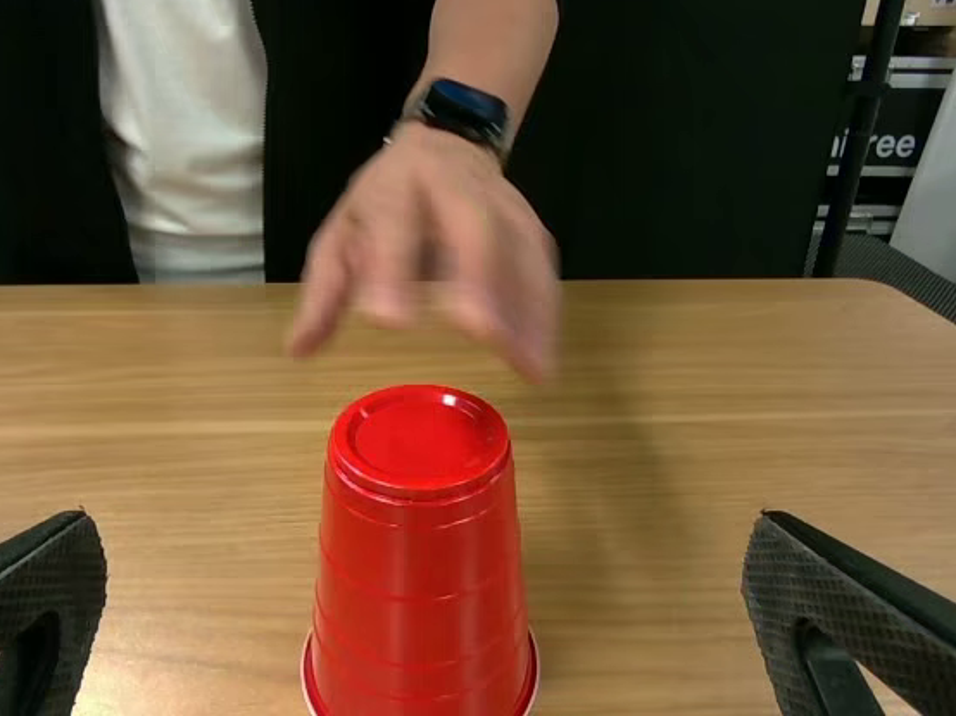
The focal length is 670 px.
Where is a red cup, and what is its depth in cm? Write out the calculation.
Position in the image: (421, 634)
Opposite edges: (321, 551), (520, 551)
Size in pixels = 520 - 321 = 199 px
Actual size ~ 6.8 cm
Distance from the camera = focal length * actual size / size in pixels = 670 * 6.8 / 199 = 22.9 cm
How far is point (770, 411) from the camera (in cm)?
44.5
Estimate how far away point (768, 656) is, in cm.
8.8
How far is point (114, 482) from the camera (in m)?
0.381
